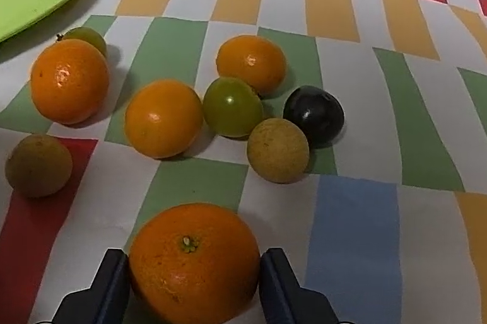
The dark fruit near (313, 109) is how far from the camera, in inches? It's roughly 6.5 inches from the lens.
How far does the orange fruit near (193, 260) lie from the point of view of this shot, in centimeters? 10.7 centimeters, roughly.
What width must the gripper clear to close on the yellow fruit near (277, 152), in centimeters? roughly 2.7 centimeters
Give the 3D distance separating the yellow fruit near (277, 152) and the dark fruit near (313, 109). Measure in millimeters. Around 29 millimeters.
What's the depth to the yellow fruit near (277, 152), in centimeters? Around 15.1 centimeters.
